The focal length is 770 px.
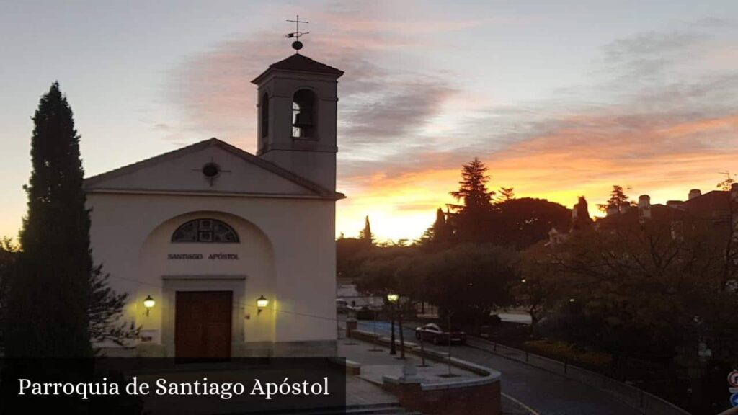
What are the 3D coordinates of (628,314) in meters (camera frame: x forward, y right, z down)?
(25.95, 8.77, 3.61)

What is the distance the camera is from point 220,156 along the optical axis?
2392 cm

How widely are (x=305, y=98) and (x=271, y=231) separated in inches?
193

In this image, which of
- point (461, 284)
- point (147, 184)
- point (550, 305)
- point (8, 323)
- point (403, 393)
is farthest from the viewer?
point (461, 284)

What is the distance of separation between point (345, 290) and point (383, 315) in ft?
64.0

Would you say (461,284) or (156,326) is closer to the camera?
(156,326)

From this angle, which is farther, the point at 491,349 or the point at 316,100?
the point at 491,349

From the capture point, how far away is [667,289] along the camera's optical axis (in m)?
23.8

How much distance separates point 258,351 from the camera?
24.2 m

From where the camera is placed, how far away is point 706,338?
76.6 feet

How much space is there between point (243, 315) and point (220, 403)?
5678mm

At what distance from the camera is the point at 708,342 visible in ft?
76.8

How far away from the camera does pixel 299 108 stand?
26.2m

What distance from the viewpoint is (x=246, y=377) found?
2209 cm

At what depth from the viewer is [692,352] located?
23141mm

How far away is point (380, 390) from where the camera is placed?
21.0 m

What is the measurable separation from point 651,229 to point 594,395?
598 cm

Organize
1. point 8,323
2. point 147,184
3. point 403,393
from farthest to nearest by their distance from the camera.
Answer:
1. point 147,184
2. point 403,393
3. point 8,323

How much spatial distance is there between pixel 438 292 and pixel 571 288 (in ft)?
51.9

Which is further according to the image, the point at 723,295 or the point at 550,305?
the point at 550,305

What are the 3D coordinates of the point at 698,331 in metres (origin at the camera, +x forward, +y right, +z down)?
(23.30, 9.97, 3.75)

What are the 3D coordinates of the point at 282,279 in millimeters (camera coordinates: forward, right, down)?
(24500, -2769, 2309)

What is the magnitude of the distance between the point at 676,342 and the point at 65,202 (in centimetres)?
2116
